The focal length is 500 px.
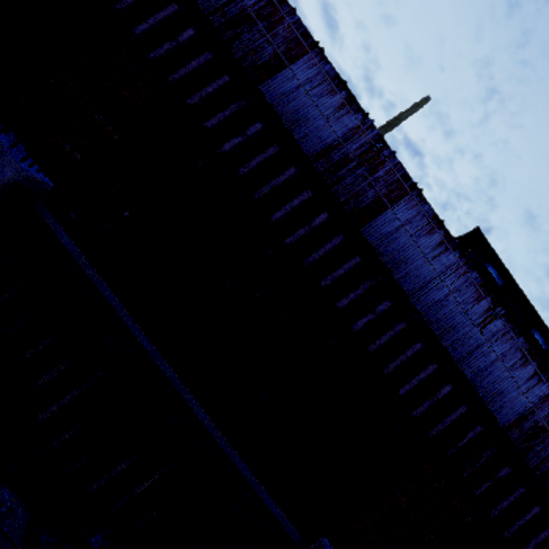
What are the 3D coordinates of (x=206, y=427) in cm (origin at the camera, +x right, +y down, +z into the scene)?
(-60, 141, 461)

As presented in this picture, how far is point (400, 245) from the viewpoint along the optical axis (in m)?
11.8

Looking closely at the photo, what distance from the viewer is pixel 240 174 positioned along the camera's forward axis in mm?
9485

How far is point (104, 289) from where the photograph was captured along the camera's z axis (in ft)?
16.1

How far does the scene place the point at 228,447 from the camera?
188 inches

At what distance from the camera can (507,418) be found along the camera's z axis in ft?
37.1

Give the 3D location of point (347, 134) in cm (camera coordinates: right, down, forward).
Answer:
(180, -326, 1208)

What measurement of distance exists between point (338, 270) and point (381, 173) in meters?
3.83

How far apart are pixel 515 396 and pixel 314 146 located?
25.3 ft

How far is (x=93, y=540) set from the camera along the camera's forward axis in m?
8.57

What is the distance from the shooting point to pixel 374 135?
39.6 ft

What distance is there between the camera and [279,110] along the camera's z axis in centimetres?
1215

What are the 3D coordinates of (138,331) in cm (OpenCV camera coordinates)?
(-123, 56, 492)

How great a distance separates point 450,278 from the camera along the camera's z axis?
11.7m
